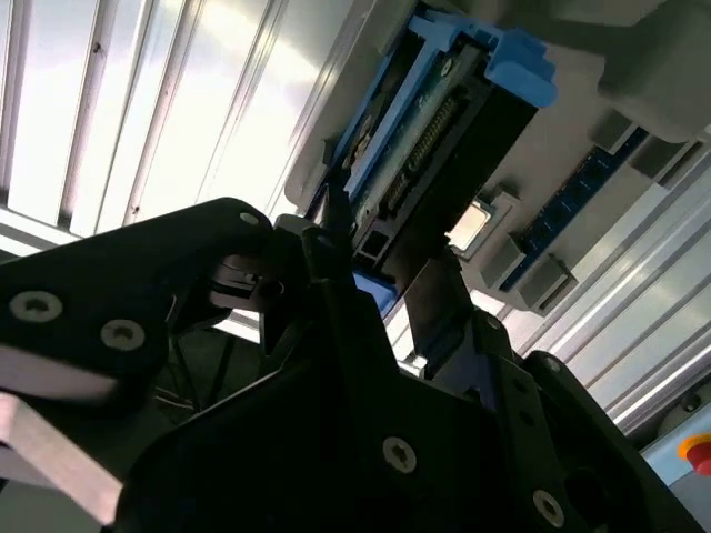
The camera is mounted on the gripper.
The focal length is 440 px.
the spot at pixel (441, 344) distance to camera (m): 0.122
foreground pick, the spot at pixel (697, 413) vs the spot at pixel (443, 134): spot at pixel (443, 134)
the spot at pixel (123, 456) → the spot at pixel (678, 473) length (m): 0.504
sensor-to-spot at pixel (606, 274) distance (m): 0.330
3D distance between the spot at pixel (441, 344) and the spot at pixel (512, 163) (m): 0.188
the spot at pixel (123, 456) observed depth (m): 0.059
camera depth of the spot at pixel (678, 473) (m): 0.401
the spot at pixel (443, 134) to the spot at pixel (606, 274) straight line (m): 0.274
